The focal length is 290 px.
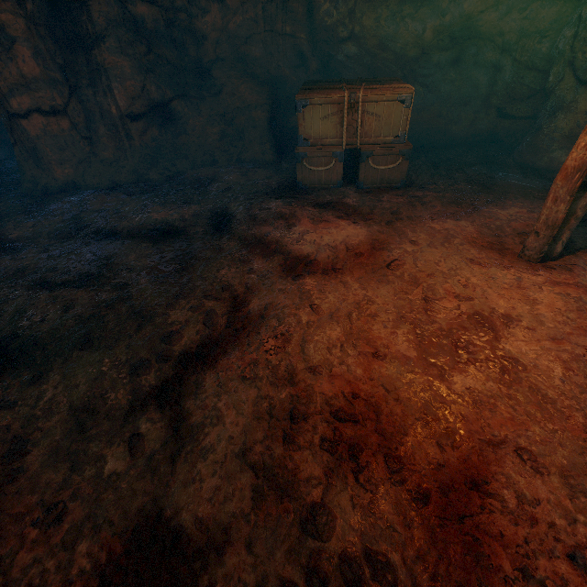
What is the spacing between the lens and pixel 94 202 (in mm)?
6484

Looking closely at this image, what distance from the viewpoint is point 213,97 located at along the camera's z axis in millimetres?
8000

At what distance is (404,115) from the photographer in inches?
207

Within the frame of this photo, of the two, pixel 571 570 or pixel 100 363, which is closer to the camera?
pixel 571 570

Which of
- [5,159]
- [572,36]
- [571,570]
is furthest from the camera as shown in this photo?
[5,159]

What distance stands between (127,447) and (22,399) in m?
1.19

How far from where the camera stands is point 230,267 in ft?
14.3

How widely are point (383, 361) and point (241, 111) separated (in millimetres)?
7825

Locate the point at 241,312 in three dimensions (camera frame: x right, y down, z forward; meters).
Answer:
(-0.64, 0.23, 3.62)

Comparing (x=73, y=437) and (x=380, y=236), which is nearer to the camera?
(x=73, y=437)

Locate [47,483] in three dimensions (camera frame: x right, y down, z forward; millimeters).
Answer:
(-1880, 1453, 2240)

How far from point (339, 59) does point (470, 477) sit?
10.1 meters

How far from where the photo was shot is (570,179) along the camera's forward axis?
325 centimetres

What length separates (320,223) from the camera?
493 centimetres

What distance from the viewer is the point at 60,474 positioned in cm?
228

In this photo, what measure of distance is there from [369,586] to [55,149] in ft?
29.5

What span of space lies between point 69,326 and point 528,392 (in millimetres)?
4724

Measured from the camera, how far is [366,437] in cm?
232

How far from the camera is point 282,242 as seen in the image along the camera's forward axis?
4.72 m

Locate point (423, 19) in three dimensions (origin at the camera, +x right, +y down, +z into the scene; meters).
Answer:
(3.01, -6.34, 6.80)

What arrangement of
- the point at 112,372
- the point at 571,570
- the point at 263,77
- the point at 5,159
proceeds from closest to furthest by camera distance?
the point at 571,570 → the point at 112,372 → the point at 263,77 → the point at 5,159

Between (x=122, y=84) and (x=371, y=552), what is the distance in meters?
9.11

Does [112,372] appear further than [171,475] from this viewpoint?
Yes
